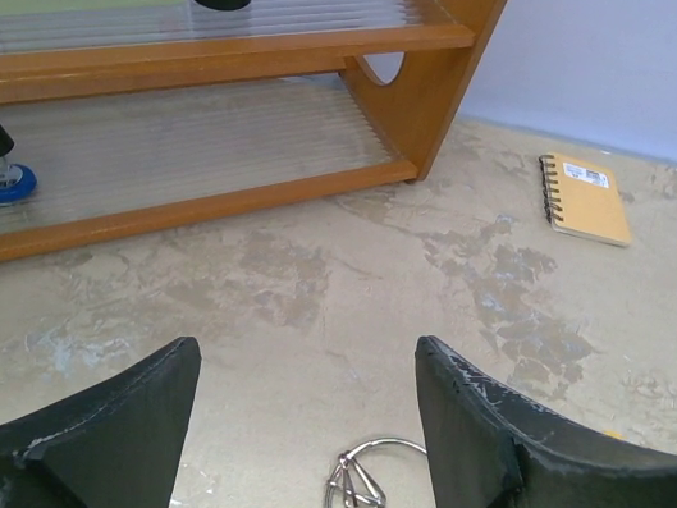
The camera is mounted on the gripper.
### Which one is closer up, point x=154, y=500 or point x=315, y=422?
Point x=154, y=500.

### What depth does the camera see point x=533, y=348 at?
399 millimeters.

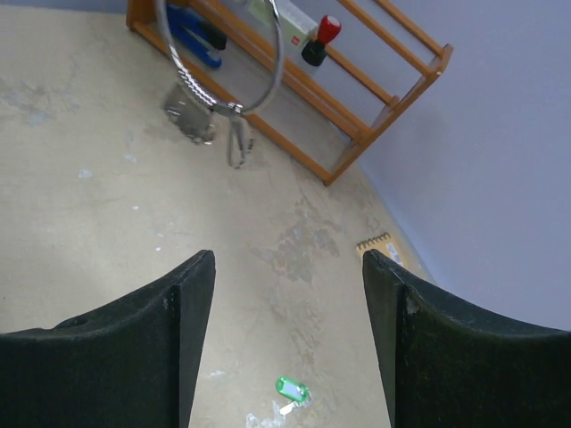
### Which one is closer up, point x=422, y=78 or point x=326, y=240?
Point x=422, y=78.

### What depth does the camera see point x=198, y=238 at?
531 millimeters.

